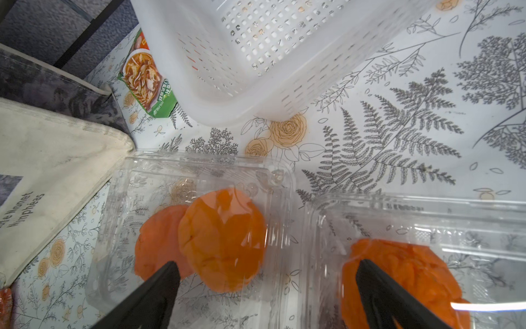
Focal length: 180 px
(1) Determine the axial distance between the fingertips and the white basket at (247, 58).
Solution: ~19.2 centimetres.
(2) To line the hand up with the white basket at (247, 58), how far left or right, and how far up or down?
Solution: Left 2.2 centimetres, up 9.3 centimetres.
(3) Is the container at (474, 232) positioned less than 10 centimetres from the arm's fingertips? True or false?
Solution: False.
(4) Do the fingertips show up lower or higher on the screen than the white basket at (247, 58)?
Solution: Lower.
